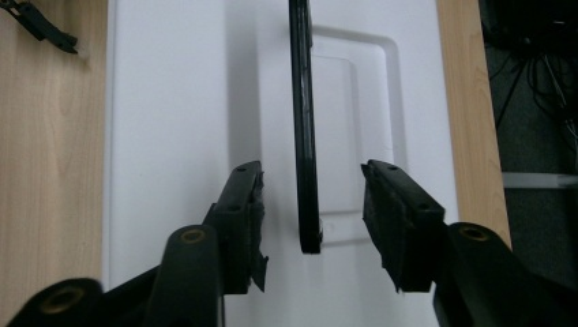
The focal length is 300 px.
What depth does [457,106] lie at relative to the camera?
364 millimetres

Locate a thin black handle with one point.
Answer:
(304, 136)

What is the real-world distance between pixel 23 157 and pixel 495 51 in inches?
63.08

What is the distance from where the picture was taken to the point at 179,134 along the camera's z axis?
18.9cm

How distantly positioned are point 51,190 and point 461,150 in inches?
16.57

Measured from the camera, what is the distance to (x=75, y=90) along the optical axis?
0.244 m

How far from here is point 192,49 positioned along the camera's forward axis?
0.198 metres

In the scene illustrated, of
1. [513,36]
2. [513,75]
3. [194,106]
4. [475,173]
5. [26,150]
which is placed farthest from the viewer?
[513,75]

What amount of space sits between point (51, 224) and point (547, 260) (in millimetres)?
1742

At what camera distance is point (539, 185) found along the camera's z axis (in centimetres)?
129.2

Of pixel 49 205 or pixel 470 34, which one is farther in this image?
pixel 470 34

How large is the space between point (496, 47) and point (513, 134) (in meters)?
0.379

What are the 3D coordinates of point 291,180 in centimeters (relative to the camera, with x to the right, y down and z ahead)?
(0.2, 1.3, 21.5)

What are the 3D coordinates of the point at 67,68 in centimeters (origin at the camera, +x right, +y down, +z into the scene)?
(-18.3, -7.8, 24.3)

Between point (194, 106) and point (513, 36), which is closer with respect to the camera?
point (194, 106)

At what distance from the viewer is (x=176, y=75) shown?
19.3 cm

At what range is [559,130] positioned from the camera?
1.380m

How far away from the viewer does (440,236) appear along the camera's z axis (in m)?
0.073

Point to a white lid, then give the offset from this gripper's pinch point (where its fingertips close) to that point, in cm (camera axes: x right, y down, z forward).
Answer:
(169, 102), offset (-8.5, -4.5, 7.7)
